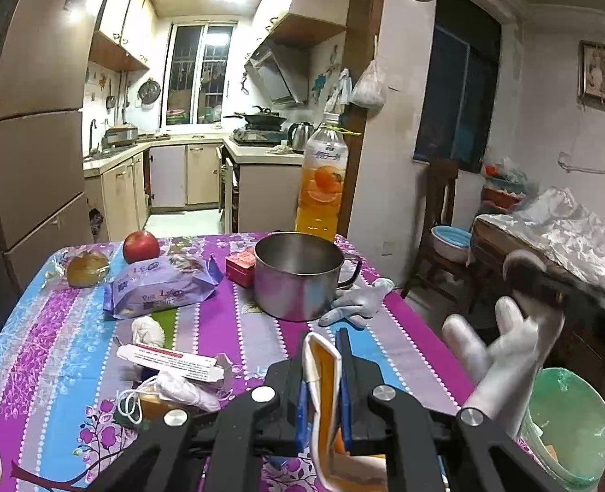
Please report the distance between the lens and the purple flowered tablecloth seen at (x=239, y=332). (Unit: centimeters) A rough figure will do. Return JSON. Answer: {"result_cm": 38}
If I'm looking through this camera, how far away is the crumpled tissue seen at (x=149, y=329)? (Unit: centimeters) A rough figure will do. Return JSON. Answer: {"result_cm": 31}
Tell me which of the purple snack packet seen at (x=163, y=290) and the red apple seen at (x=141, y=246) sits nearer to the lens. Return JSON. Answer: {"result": "purple snack packet"}
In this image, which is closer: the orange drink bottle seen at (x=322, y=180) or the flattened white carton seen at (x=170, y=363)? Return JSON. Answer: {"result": "flattened white carton"}
